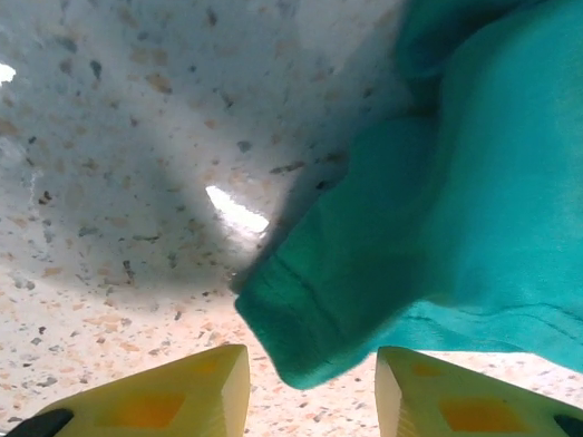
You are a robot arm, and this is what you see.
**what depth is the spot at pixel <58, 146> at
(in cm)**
About 7.7 cm.

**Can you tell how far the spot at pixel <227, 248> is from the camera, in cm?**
About 9.7 cm.

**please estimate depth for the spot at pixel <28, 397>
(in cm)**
About 11.2 cm.

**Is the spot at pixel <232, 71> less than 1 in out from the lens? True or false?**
False.

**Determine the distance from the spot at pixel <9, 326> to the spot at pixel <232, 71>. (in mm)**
About 75 mm.

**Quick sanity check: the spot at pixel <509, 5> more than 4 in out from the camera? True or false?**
False.

